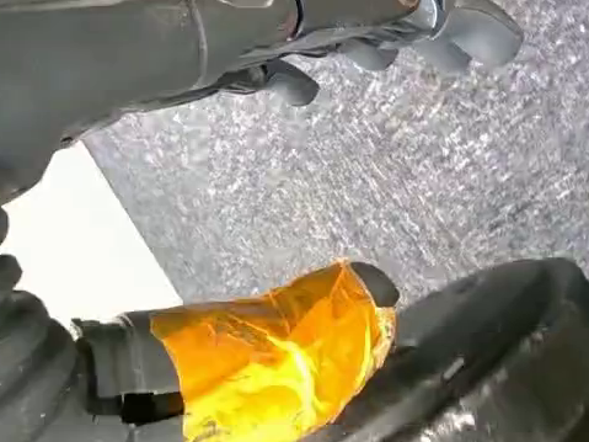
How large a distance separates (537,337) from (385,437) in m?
0.034

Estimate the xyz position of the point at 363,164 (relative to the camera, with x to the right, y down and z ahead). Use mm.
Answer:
(94, -76, 706)

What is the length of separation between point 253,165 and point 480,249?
0.380 meters

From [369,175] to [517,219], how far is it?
206 mm

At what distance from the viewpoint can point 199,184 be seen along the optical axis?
0.954 metres

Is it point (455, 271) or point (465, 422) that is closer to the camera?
point (465, 422)

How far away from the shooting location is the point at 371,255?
75.0 cm

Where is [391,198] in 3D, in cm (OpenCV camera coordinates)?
(13.0, -2.9, 69.6)

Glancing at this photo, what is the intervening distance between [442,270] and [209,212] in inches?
17.75

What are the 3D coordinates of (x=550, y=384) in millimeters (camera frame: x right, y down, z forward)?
(47, 30, 91)

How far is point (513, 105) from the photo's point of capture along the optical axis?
54.5 centimetres

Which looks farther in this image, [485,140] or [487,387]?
[485,140]

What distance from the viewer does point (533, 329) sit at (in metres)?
0.094

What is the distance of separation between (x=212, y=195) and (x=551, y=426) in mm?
880

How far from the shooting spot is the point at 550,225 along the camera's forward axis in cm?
56.3

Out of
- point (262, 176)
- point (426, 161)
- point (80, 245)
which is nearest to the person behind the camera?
point (426, 161)

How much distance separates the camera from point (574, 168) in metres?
0.524

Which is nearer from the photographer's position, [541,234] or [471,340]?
[471,340]

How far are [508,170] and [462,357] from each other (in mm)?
532

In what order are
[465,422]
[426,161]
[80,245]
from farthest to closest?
[80,245] → [426,161] → [465,422]

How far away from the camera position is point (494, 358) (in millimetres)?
91

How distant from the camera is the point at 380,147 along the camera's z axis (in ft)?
2.225

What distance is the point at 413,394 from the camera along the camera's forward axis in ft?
0.299
